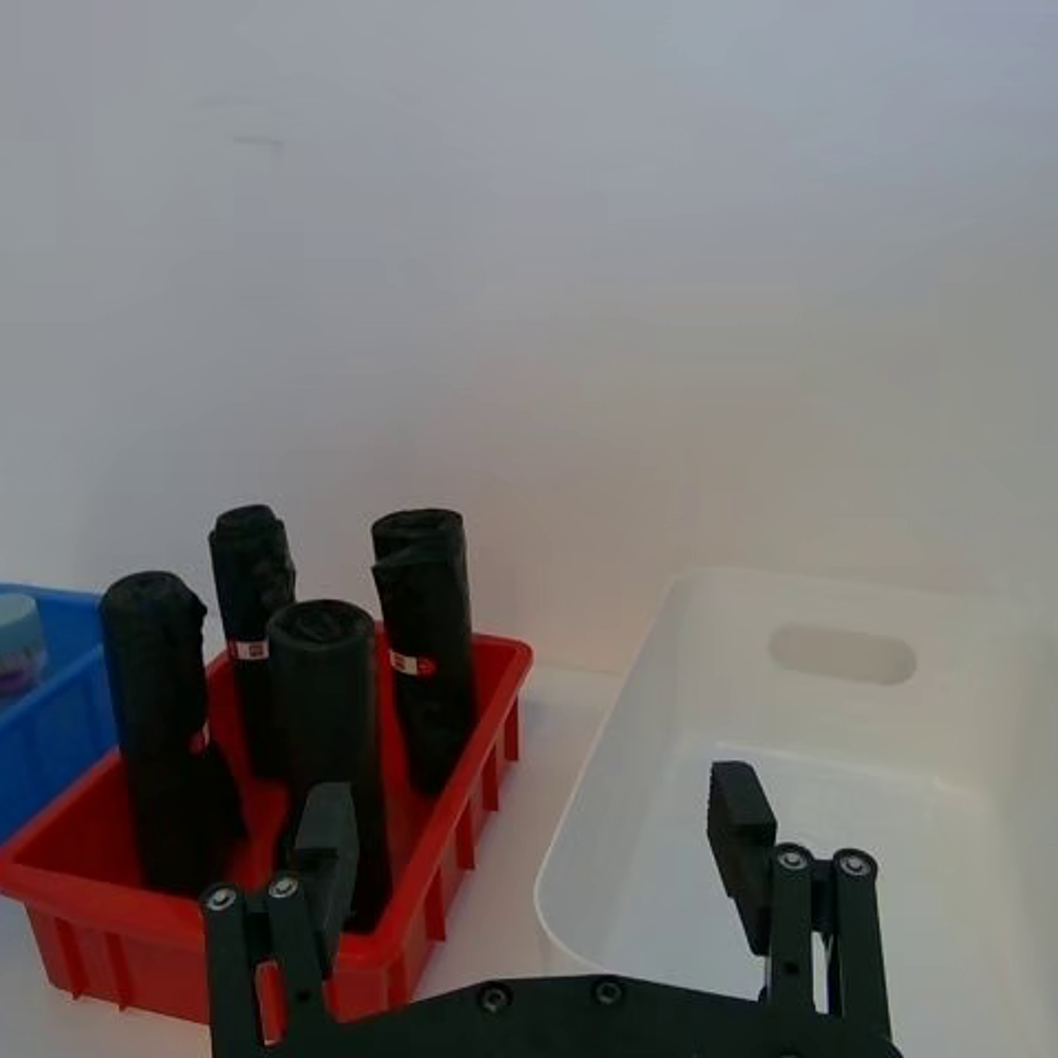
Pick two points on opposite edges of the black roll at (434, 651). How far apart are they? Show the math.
True size ≈ 4.2 cm
Edges: (391, 655), (470, 648)
Size in the image = √((470 − 391)² + (655 − 648)²) = 79 px
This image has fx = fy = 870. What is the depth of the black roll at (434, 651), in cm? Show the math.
Depth = focal length × true size ÷ size in the image = 870 × 4.2 ÷ 79 = 46.3 cm
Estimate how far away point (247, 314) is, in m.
0.592
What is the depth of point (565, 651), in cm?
62.5
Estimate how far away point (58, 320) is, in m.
0.634
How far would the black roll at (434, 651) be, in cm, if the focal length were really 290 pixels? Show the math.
Depth = focal length × true size ÷ size in the image = 290 × 4.2 ÷ 79 = 15.4 cm
